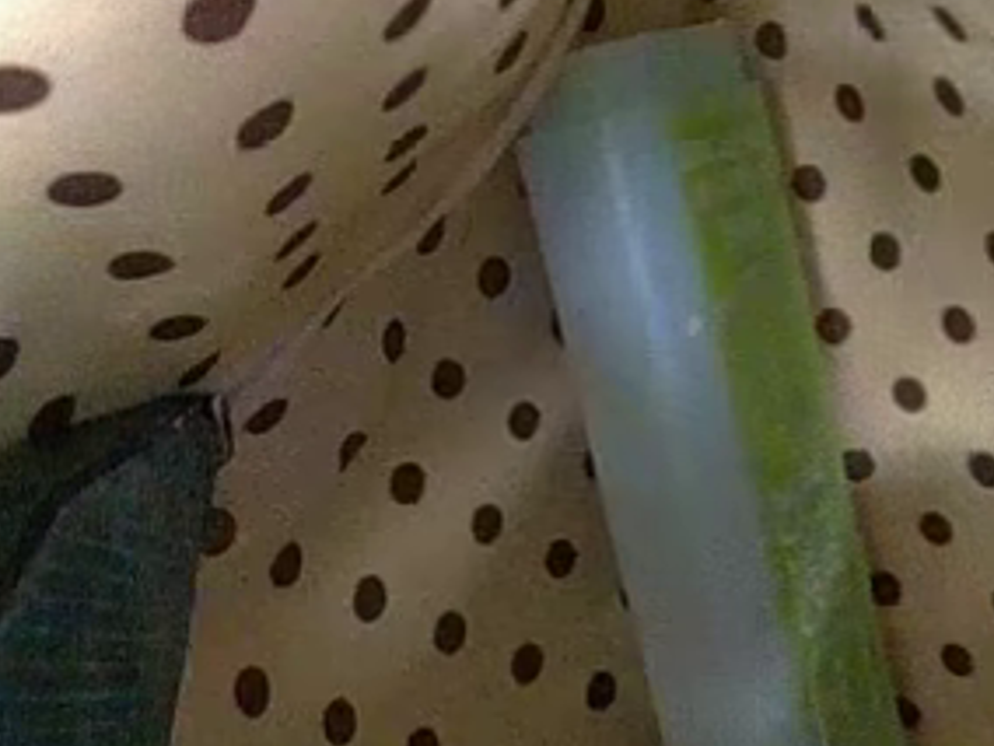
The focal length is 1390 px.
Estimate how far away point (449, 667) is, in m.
0.13
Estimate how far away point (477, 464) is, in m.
0.14
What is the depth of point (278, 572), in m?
0.12
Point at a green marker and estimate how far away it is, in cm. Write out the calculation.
Pixel: (708, 488)
Opposite edges: (640, 631), (868, 577)
Span in the image = √((868 − 640)² + (631 − 577)²) = 234 px
Actual span ≈ 2.3 cm
Distance = focal length × actual span / span in the image = 1390 × 2.3 / 234 = 13.7 cm
